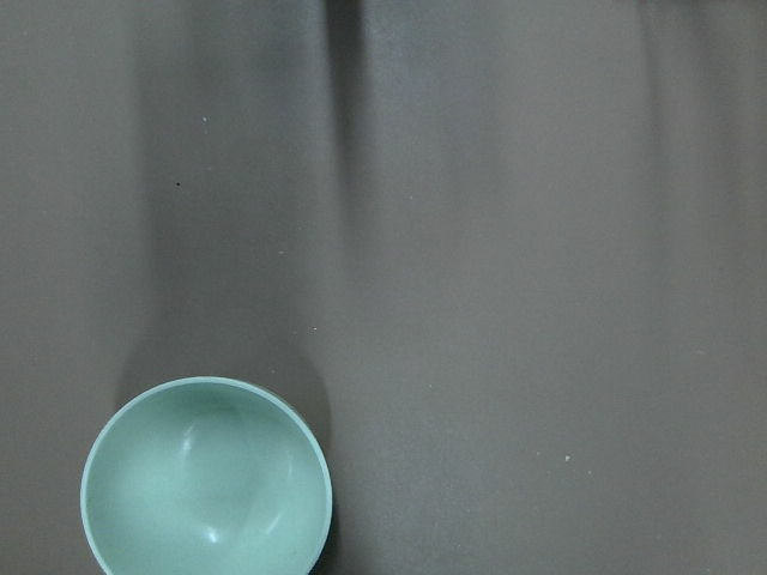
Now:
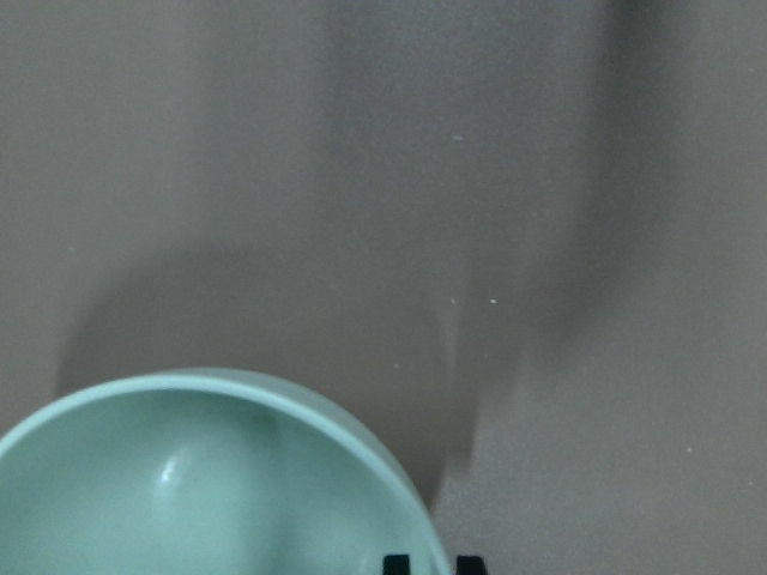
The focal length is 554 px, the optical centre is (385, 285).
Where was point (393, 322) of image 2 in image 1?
[266, 347]
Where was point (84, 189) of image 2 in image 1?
[97, 309]
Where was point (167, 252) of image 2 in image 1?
[144, 333]
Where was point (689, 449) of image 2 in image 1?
[429, 383]
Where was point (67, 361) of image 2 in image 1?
[98, 401]
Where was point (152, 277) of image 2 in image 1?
[138, 347]
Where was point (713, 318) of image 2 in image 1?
[423, 314]
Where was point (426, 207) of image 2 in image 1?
[271, 286]
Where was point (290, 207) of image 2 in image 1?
[204, 299]
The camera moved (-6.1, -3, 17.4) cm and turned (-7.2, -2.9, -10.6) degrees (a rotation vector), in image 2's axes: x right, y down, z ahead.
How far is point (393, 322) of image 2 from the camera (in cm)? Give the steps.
Same point in image 1: (266, 347)
Lens distortion: small
With the camera's turn undone = (266, 347) rotated by (7.2, 2.9, 10.6) degrees = (292, 257)
Parallax in x = 292 - 393 = -101 px
Pixels from centre = 292 - 385 = -93 px
Depth = (focal length * move right - pixels from centre * move ahead) / parallax = (554 * (-6.1) - (-93) * 17.4) / (-101) = (-3379.4 - (-1618.2)) / (-101) = -1761.2 / (-101) = 17.4 cm
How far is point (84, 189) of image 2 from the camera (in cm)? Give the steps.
Same point in image 1: (97, 309)
Lens distortion: small
With the camera's turn undone = (97, 309) rotated by (7.2, 2.9, 10.6) degrees = (136, 190)
Parallax in x = 136 - 84 = 52 px
Pixels from centre = 136 - 385 = -249 px
Depth = (focal length * move right - pixels from centre * move ahead) / parallax = (554 * (-6.1) - (-249) * 17.4) / 52 = (-3379.4 - (-4332.6)) / 52 = 953.2 / 52 = 18.3 cm
